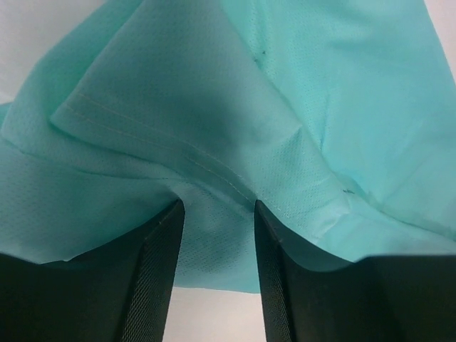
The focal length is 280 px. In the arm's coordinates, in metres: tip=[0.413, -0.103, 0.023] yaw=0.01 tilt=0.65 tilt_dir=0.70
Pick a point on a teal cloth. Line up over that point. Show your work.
Teal cloth: pixel (214, 142)
Spot straight below the gripper: (216, 204)
Gap right in the image ≈ 0.000 m
Gap up in the image ≈ 0.035 m
Image right, in the arm's axes = (cos(yaw), sin(yaw)) = (cos(0.01), sin(0.01)) = (1.000, 0.010)
Image up, in the arm's axes = (-sin(yaw), cos(yaw)) = (-0.010, 1.000)
Move = gap right · image right + gap up · image up = 0.000 · (1.000, 0.010) + 0.035 · (-0.010, 1.000) = (0.000, 0.035) m
Goal = tip + move = (0.413, -0.103) + (0.000, 0.035) = (0.413, -0.068) m
Distance to move = √(0.000² + 0.035²) = 0.035 m
Lined up before moving (within 0.02 m)? 0.035 ≥ 0.02, so no
